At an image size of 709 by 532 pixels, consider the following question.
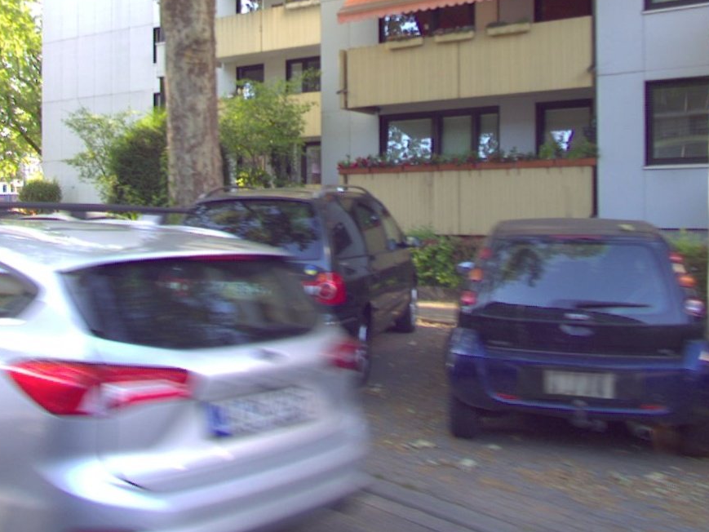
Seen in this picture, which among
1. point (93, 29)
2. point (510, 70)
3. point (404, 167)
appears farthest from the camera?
point (93, 29)

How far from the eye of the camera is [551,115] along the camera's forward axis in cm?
1801

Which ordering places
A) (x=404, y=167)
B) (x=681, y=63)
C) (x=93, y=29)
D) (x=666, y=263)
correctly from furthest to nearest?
(x=93, y=29)
(x=404, y=167)
(x=681, y=63)
(x=666, y=263)

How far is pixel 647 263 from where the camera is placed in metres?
5.52

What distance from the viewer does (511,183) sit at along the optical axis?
16.5 m

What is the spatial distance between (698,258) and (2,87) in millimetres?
52567

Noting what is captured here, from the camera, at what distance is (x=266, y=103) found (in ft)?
62.2

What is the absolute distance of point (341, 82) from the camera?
2000cm

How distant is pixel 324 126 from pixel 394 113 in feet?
16.5

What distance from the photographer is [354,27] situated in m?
19.7

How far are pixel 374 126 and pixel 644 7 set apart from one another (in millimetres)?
6737

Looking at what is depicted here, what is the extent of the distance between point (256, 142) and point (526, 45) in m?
6.38

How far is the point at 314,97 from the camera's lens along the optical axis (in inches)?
962

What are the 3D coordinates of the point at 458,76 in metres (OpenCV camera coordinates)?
(2.12, -3.79, 16.79)

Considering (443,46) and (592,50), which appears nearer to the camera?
(592,50)

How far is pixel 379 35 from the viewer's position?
19.5 metres

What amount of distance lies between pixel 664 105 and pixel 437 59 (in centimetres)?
447

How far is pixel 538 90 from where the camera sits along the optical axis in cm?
1784

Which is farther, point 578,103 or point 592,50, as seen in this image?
point 578,103

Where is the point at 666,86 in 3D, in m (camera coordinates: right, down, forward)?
(6.19, -3.52, 16.84)

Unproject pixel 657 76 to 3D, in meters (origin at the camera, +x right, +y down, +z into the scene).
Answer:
(5.41, -3.34, 15.15)

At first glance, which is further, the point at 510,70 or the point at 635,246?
the point at 510,70

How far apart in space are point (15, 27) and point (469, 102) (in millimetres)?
36321
